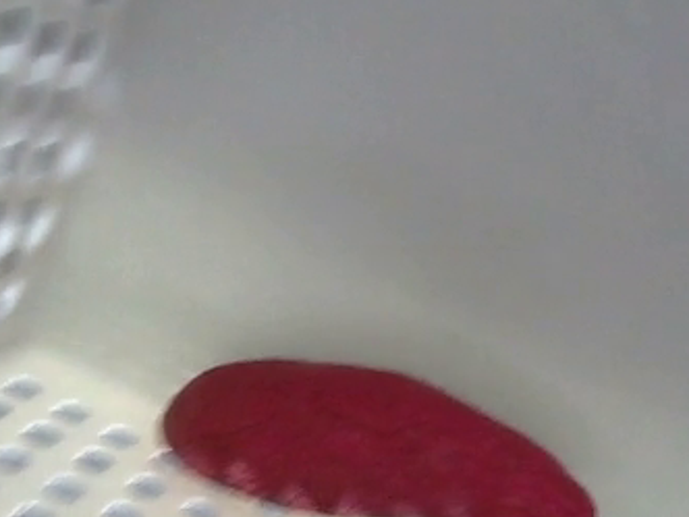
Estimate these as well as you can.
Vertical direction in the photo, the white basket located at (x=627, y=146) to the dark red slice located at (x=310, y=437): down.
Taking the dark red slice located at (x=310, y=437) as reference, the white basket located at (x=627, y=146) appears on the right side in the photo.
